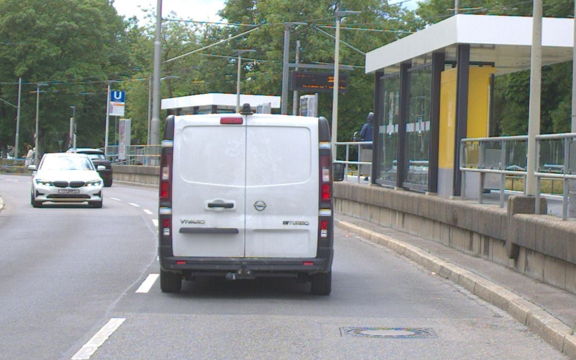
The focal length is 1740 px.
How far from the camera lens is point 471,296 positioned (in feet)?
62.2

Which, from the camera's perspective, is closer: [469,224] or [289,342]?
[289,342]

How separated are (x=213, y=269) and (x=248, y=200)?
77cm

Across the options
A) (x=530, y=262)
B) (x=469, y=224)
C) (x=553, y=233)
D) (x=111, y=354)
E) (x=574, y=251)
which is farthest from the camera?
(x=469, y=224)

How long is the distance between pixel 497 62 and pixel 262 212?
39.0 ft

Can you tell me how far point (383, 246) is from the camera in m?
29.0

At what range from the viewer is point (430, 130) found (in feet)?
101

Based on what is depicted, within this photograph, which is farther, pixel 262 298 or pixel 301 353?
pixel 262 298

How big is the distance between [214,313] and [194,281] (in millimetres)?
1976

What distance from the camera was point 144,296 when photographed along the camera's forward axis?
18.0 meters

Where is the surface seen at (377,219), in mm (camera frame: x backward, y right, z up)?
(-35978, 1845, -812)

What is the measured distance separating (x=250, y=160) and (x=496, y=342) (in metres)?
4.18

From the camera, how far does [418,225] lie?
30993mm

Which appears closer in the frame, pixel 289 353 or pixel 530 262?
pixel 289 353

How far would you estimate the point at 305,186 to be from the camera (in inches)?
691

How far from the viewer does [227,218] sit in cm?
1753

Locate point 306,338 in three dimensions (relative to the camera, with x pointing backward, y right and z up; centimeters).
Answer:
(-1429, 15, -130)

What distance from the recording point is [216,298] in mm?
18264

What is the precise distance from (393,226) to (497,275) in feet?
43.9

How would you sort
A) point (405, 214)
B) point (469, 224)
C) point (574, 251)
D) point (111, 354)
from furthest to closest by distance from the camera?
1. point (405, 214)
2. point (469, 224)
3. point (574, 251)
4. point (111, 354)

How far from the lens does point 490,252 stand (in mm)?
23476

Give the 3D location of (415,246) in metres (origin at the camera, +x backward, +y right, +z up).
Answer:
(-26.87, 1.96, -1.03)

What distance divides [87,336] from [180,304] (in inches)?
129
